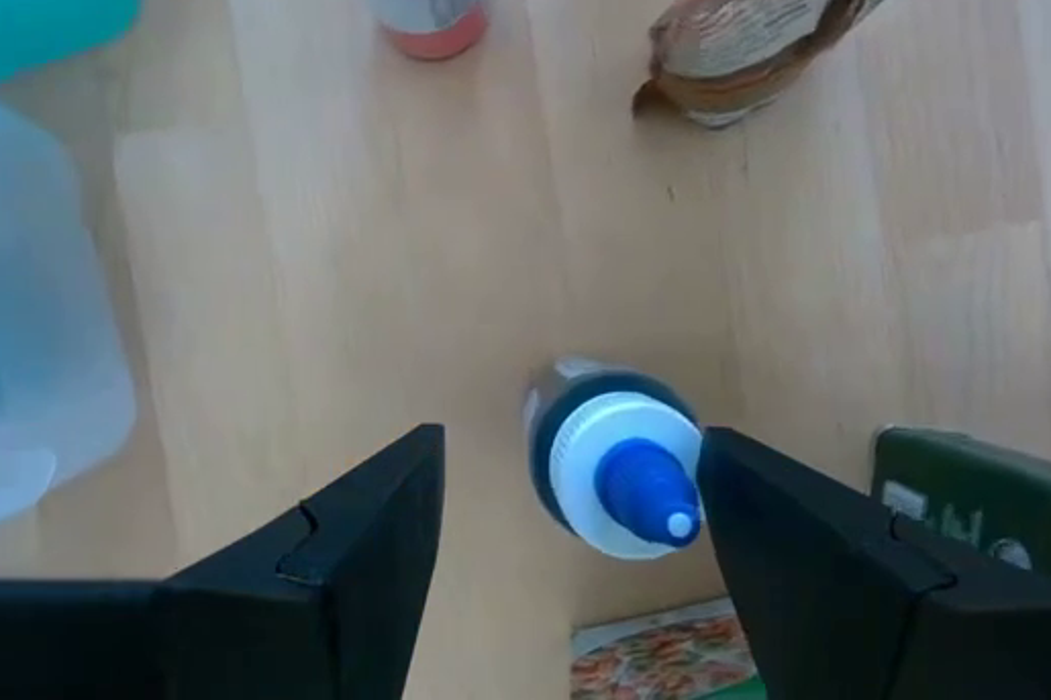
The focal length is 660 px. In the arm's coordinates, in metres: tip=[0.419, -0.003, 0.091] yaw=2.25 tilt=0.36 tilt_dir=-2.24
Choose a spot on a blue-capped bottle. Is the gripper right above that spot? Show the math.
Blue-capped bottle: at (615, 437)
Going straight down, the gripper lands at: (571, 454)
Gap right in the picture ≈ 0.008 m
Gap up in the picture ≈ 0.003 m
Picture right, in the arm's axes = (cos(yaw), sin(yaw)) = (cos(2.25), sin(2.25)) = (-0.628, 0.778)
Picture up, in the arm's axes = (-sin(yaw), cos(yaw)) = (-0.778, -0.628)
Move = gap right · picture right + gap up · picture up = 0.008 · (-0.628, 0.778) + 0.003 · (-0.778, -0.628) = (-0.007, 0.004) m
Goal = tip + move = (0.419, -0.003) + (-0.007, 0.004) = (0.412, 0.001) m
Distance to move = √((-0.007)² + 0.004²) = 0.008 m
Lined up (within 0.02 m)? 0.008 < 0.02, so yes
